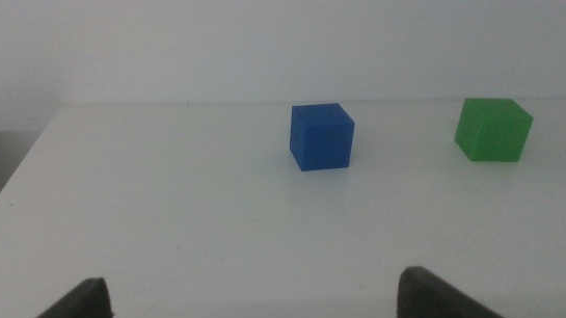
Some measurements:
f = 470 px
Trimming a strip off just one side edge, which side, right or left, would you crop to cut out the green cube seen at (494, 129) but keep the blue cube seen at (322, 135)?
Right.

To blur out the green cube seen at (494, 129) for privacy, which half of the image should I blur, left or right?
Right.

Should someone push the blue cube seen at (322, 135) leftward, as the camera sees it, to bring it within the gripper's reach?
Yes.

